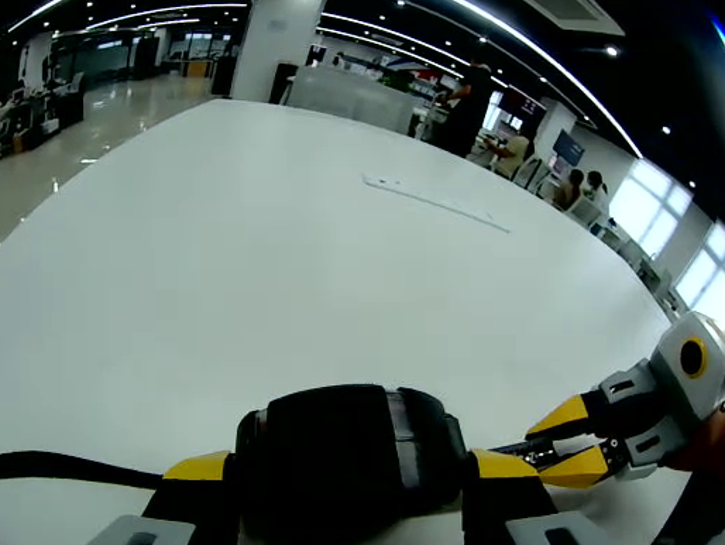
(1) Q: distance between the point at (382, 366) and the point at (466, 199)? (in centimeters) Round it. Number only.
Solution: 43
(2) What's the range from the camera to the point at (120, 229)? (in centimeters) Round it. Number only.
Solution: 21
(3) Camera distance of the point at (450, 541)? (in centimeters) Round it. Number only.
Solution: 11
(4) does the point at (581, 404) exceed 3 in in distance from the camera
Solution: Yep
